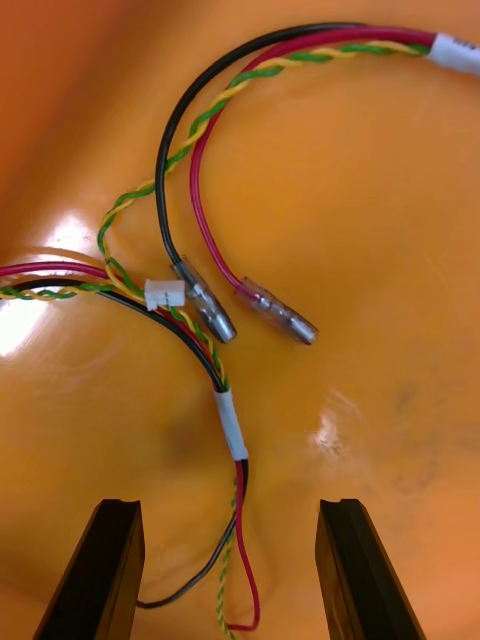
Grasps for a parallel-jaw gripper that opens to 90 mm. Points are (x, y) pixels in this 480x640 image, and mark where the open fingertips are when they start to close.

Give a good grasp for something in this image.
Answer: [[219, 4], [282, 149]]

